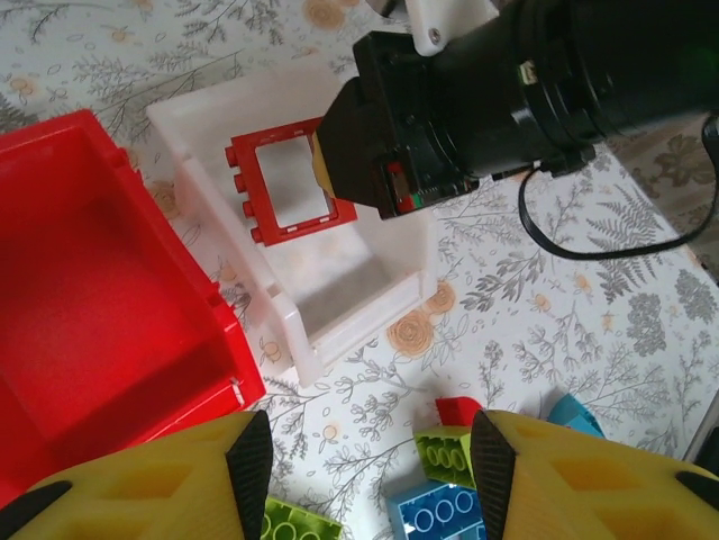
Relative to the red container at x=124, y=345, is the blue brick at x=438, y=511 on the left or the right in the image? right
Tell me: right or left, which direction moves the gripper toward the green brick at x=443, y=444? right
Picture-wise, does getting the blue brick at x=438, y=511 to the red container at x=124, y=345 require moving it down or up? up
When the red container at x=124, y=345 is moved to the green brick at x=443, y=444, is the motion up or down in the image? down
